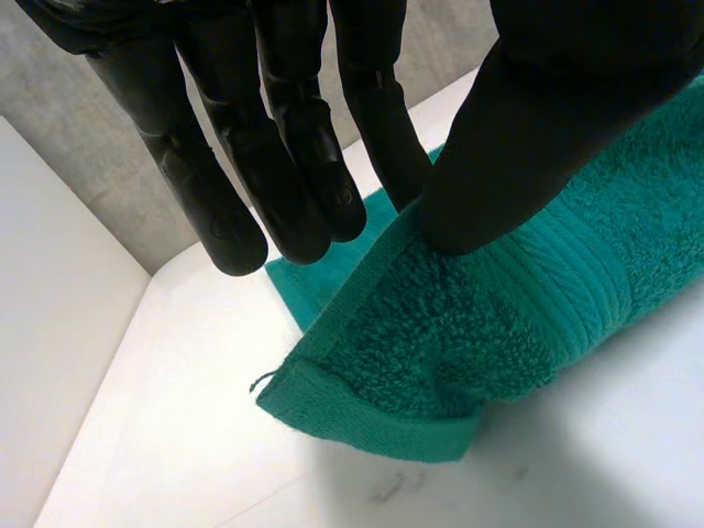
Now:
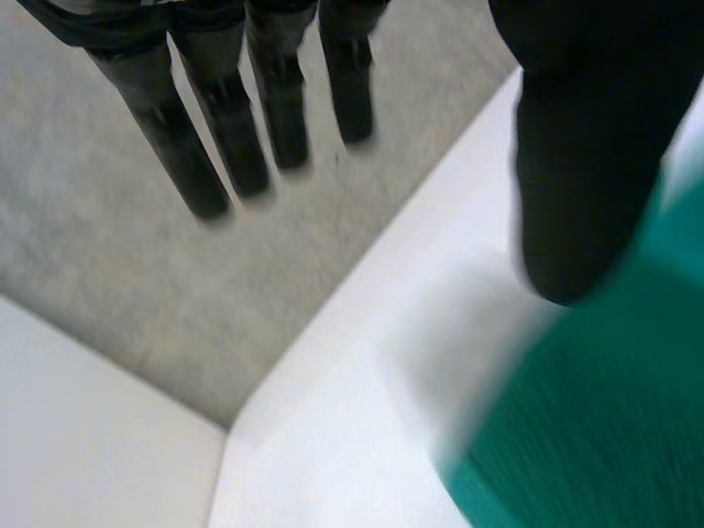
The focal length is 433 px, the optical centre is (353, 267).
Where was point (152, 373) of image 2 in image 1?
[101, 211]
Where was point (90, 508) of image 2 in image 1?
[53, 281]
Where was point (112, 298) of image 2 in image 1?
[86, 140]
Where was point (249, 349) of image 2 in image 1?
[186, 218]
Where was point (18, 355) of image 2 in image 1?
[4, 157]
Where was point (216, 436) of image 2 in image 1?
[142, 274]
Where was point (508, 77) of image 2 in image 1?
[445, 86]
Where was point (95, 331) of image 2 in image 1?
[63, 161]
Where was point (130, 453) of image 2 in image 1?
[80, 259]
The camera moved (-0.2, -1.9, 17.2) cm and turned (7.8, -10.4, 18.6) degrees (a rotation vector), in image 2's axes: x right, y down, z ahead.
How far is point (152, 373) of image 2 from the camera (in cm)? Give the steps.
Same point in image 1: (101, 211)
Lens distortion: small
Without the rotation = (101, 211) rotated by (-7.8, 10.4, -18.6) degrees = (200, 336)
Disparity in x = 200 - 152 = 48 px
Pixels from centre = 200 - 353 = -153 px
Depth = (focal length * move right - pixels from centre * move ahead) / disparity = (433 * (-0.2) - (-153) * 17.2) / 48 = (-86.6 - (-2631.6)) / 48 = 2545 / 48 = 53.0 cm
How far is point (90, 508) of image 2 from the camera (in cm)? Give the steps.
Same point in image 1: (53, 281)
Lens distortion: small
Without the rotation = (53, 281) rotated by (-7.8, 10.4, -18.6) degrees = (177, 412)
Disparity in y = 412 - 508 = -96 px
Pixels from centre = 412 - 267 = 145 px
Depth = (focal length * move down - pixels from centre * move ahead) / disparity = (433 * (-1.9) - 145 * 17.2) / (-96) = (-822.7 - 2494) / (-96) = -3316.7 / (-96) = 34.5 cm
